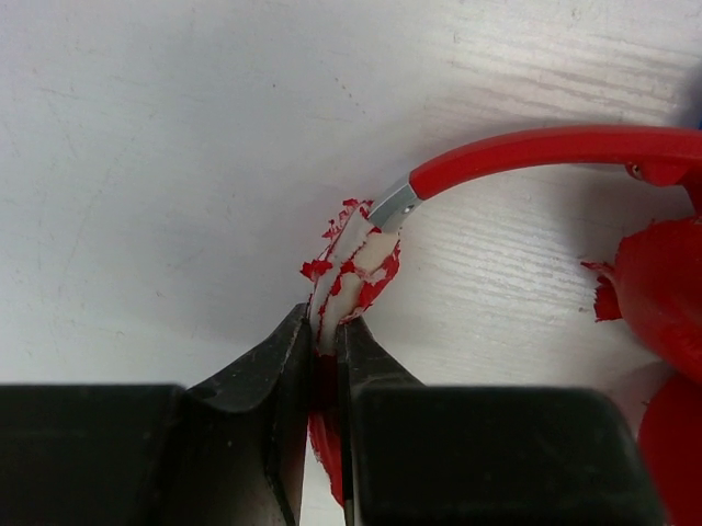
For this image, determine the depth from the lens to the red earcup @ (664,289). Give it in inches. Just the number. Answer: 4.6
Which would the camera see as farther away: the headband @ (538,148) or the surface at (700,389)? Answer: surface at (700,389)
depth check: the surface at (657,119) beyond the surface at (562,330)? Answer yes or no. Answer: no
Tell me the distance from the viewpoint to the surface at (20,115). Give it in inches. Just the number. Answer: 5.3
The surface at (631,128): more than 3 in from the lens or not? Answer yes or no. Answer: yes
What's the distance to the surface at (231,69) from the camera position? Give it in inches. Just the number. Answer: 4.8
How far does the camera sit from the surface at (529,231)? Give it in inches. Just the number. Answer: 5.3
